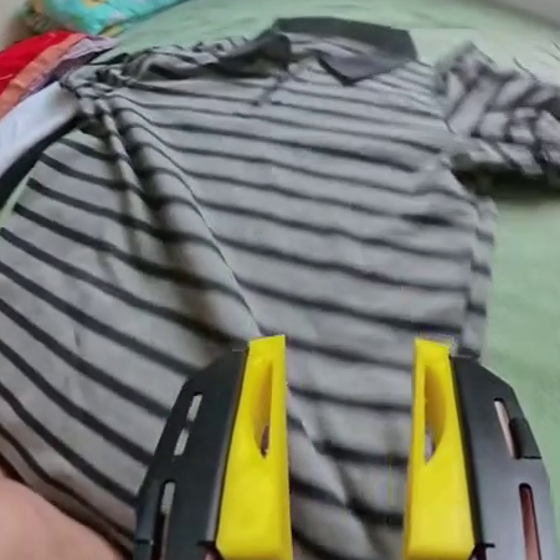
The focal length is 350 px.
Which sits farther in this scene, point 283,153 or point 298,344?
point 283,153

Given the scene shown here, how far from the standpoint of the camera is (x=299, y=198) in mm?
290

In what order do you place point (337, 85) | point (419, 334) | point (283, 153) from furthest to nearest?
point (337, 85), point (283, 153), point (419, 334)

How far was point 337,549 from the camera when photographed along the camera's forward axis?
0.148 metres

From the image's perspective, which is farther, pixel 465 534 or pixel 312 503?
pixel 312 503

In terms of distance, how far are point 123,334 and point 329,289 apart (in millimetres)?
151

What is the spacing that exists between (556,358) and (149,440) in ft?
0.933

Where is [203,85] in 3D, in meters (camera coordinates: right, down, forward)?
(-0.110, -0.259, 0.436)

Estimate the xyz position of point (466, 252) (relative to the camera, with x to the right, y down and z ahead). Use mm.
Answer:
(141, -26, 242)

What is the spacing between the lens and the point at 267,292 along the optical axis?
245 millimetres

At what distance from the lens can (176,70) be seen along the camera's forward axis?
0.458 meters

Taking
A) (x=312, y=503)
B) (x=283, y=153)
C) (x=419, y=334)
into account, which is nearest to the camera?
(x=312, y=503)

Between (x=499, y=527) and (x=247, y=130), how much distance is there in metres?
0.379

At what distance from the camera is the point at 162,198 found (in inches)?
12.02

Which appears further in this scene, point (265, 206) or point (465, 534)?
point (265, 206)

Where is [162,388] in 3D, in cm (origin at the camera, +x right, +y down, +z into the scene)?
(-7.7, 6.5, 21.0)

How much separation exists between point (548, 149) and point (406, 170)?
0.166m

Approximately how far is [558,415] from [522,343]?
58 millimetres

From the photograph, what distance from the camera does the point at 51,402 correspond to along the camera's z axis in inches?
8.69

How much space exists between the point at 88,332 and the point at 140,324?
49 mm

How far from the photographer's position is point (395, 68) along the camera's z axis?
0.416 m

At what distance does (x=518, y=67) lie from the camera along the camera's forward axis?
49.6cm

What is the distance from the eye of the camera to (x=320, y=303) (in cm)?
23.6
